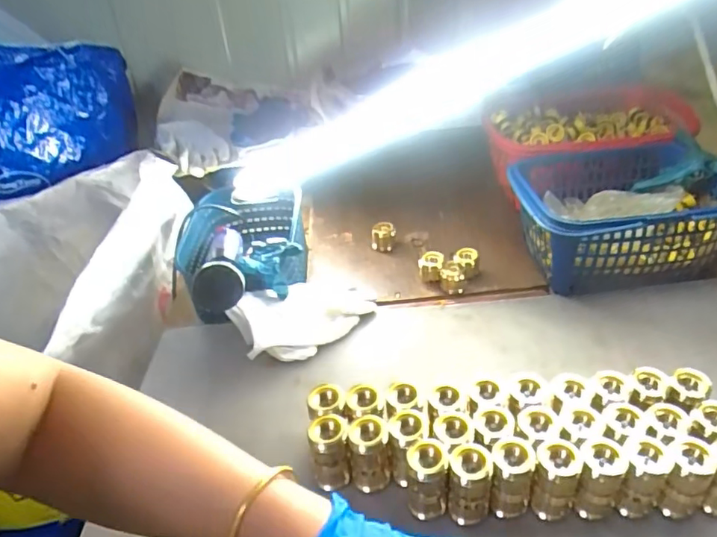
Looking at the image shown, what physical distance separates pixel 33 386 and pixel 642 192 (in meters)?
0.62

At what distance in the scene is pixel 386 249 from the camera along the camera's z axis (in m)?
0.72

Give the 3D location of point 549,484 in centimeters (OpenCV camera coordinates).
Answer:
(14.1, 15.9, 38.6)

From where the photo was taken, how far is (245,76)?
97.5 cm

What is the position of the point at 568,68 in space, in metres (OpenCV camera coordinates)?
(0.308, -0.292, 0.768)

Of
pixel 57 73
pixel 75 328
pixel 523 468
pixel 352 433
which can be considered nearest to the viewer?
pixel 523 468

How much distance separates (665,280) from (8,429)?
62.9cm

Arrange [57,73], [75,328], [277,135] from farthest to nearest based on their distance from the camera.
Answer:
[277,135] > [57,73] > [75,328]

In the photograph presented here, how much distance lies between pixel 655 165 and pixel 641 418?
1.261 ft

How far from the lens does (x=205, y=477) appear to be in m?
0.31

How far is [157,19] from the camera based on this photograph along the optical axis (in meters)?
0.95

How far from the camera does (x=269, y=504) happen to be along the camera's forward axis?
30.8 cm

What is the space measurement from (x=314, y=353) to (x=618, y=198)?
404mm

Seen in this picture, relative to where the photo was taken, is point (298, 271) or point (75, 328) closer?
point (75, 328)

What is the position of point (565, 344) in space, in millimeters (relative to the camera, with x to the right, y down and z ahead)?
(216, 79, 547)

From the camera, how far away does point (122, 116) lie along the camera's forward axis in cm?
83.0

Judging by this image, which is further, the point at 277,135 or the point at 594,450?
the point at 277,135

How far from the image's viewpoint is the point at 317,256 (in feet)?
2.40

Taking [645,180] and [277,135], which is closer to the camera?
[645,180]

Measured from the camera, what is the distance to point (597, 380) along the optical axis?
44.1cm

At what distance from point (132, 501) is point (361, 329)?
31.5cm

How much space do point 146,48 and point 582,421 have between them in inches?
37.89

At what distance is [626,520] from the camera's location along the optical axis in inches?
15.73
